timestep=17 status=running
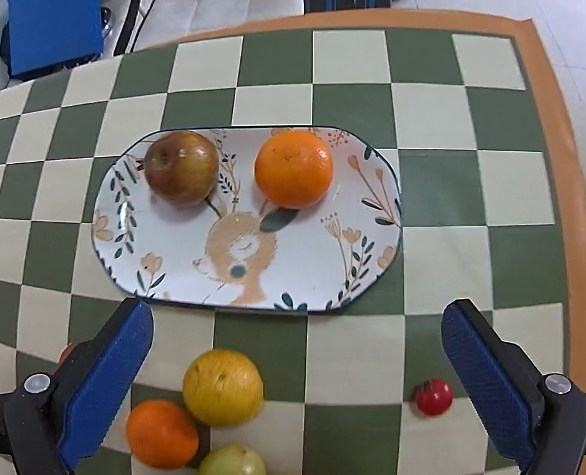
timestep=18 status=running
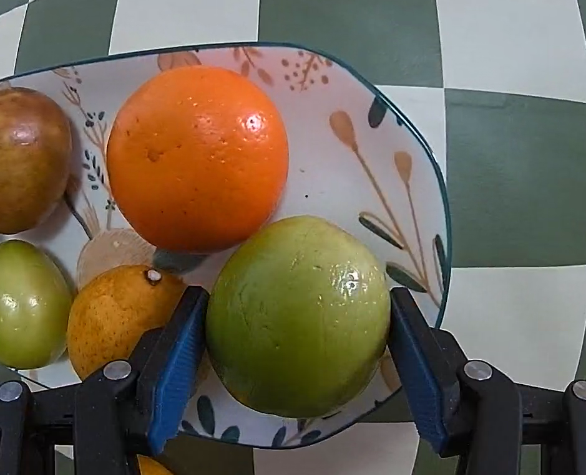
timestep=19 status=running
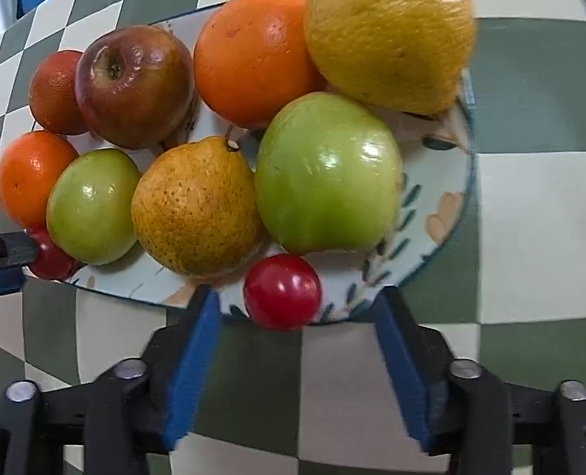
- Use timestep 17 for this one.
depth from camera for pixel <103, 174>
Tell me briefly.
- Roughly 36.9 centimetres from the viewpoint.
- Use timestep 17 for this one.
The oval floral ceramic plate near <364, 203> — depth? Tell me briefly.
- Around 31.8 centimetres.
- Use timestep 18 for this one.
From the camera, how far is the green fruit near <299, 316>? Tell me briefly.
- The green fruit near <299, 316> sits about 9.2 centimetres away.
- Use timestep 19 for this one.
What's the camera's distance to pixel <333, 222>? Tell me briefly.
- That's 12.3 centimetres.
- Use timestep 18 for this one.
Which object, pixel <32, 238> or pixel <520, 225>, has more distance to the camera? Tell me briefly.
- Farther: pixel <32, 238>
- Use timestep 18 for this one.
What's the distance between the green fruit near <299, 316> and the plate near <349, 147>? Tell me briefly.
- Roughly 7.0 centimetres in a straight line.
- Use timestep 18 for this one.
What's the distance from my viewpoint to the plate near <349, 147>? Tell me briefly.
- 13.5 centimetres, roughly.
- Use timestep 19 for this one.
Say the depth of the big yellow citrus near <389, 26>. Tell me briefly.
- The camera is 9.8 centimetres from the big yellow citrus near <389, 26>.
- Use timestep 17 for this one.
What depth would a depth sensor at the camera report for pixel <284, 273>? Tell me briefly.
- Roughly 31.6 centimetres.
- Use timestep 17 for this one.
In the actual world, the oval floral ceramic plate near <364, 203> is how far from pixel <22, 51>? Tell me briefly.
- They're about 99.1 centimetres apart.
